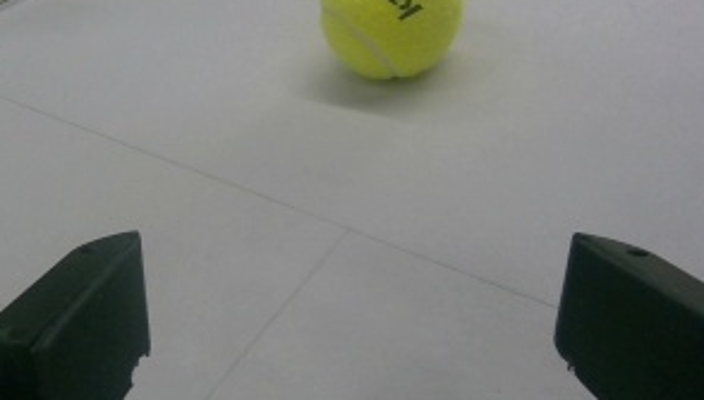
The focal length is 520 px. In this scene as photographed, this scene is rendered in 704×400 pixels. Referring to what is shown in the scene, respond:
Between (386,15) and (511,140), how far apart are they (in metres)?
0.074

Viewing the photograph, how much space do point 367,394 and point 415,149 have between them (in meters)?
0.113

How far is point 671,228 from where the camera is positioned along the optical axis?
18.2 cm

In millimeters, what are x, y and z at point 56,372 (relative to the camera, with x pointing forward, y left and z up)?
(62, 38, -22)

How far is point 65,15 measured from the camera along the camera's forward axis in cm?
38.3

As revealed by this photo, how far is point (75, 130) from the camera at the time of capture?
0.262 m

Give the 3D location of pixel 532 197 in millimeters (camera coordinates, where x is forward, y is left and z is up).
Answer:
(198, -66, 1)

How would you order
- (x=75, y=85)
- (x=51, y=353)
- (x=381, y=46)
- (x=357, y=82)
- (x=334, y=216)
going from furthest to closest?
1. (x=75, y=85)
2. (x=357, y=82)
3. (x=381, y=46)
4. (x=334, y=216)
5. (x=51, y=353)

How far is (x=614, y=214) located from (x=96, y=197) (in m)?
0.204

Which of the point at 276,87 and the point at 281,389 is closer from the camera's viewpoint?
the point at 281,389

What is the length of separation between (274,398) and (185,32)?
0.887 feet

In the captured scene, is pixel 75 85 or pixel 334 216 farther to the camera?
pixel 75 85

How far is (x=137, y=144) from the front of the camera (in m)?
0.246

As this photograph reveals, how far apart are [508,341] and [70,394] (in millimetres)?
122

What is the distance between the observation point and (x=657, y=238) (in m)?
0.179

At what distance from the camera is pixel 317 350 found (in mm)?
155

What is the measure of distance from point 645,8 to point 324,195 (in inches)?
8.48

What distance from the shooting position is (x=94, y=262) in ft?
0.266

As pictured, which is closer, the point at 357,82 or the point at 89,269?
the point at 89,269

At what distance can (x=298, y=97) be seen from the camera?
265 millimetres

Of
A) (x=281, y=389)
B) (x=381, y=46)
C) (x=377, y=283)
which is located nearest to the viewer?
(x=281, y=389)

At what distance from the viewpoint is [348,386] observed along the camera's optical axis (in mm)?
146

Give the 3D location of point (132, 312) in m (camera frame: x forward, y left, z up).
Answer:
(0.087, 0.039, -0.020)
